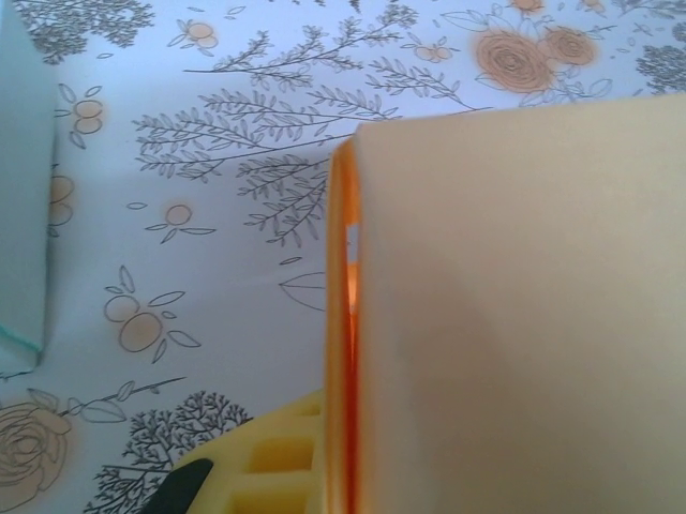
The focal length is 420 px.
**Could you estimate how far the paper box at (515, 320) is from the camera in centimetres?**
5.9 cm

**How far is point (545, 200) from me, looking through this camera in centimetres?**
7.0 cm

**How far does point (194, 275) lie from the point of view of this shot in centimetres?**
13.9 cm

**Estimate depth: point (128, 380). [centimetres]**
12.2 cm

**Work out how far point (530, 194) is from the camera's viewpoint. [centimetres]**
7.1 cm

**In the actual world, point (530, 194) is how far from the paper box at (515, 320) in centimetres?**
2.4 cm

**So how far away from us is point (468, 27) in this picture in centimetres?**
21.9 cm

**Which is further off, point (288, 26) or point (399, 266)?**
point (288, 26)

